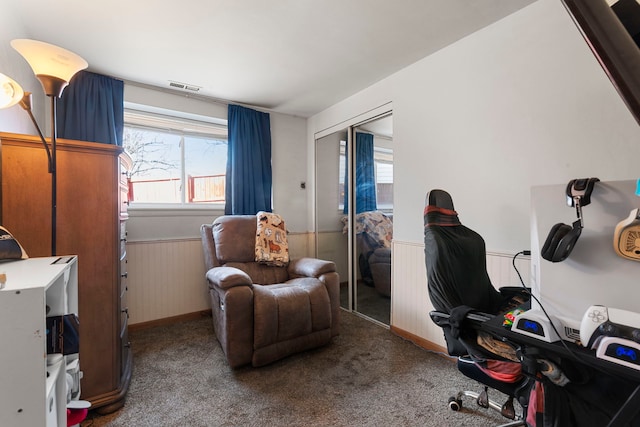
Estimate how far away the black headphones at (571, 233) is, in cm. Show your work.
Edge pixels: (586, 177), (553, 262)
Physical size ≈ 26.1 cm
Size in pixels = √((586 - 553)² + (262 - 177)²) = 91 px
Focal length ≈ 280 px
Depth = focal length · physical size / size in pixels = 280 · 26.1 / 91 = 80.3 cm
